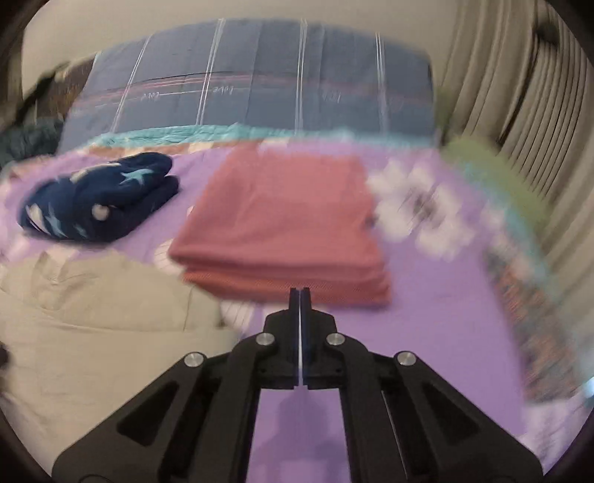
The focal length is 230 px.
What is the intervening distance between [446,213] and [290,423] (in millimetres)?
455

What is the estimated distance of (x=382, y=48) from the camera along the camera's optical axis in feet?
2.143

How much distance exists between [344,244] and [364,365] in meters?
0.152

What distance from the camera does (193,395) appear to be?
50 mm

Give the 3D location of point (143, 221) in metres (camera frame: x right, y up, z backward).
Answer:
(-0.209, 0.019, -0.259)

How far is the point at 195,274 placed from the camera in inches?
7.40

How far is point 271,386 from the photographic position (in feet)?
0.218

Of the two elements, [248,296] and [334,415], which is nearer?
[334,415]

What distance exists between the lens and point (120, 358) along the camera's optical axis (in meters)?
0.127

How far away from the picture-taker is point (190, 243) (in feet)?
0.610

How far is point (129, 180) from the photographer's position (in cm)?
24.8

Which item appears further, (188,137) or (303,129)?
(303,129)

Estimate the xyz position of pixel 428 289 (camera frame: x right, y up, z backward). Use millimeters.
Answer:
(155, -64, -233)

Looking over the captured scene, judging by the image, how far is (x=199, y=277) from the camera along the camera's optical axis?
0.188 m

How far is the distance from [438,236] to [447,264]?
77 mm

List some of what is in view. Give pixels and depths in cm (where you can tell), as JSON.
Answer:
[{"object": "folded pink garment", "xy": [282, 223], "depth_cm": 22.4}, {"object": "bedspread", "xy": [438, 320], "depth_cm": 19.6}, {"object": "beige garment", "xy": [93, 320]}]

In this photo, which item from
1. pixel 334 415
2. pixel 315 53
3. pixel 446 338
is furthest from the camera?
pixel 315 53

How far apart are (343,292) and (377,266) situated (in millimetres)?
39
